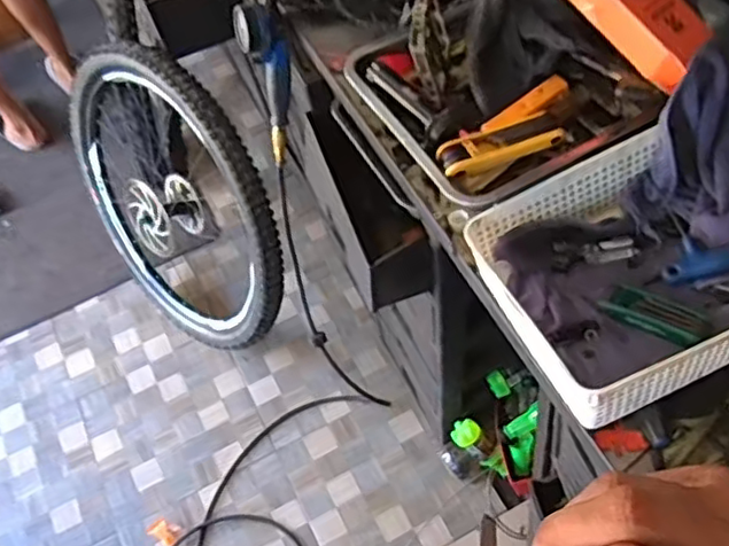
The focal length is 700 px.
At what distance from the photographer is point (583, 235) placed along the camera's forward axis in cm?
76.0

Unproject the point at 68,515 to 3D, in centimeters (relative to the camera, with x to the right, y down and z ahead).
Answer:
(-67.9, 57.1, 161.6)

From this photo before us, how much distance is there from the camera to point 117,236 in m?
1.890

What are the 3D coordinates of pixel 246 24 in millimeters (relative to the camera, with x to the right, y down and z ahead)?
(-158, -334, 1067)

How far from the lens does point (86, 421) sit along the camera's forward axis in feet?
5.764

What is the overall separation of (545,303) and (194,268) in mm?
1272

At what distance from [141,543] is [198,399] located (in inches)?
14.20

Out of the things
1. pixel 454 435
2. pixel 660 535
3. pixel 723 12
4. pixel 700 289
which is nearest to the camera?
pixel 660 535

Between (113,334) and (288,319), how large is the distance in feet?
1.586

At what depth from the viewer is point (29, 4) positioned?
2172 millimetres

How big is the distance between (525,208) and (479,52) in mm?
172

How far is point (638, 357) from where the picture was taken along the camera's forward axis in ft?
2.167

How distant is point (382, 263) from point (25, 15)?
167.1 centimetres

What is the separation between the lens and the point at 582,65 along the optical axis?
789 millimetres

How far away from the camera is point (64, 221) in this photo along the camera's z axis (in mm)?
2106

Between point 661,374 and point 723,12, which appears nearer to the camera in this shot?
point 661,374

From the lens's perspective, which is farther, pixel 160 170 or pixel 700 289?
pixel 160 170

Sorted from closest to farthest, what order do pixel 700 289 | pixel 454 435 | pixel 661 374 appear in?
1. pixel 661 374
2. pixel 700 289
3. pixel 454 435

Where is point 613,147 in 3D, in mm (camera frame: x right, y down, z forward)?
(259, -124, 729)

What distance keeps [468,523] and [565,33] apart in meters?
1.036

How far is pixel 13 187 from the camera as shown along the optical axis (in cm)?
222.4

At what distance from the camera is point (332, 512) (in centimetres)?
150.0
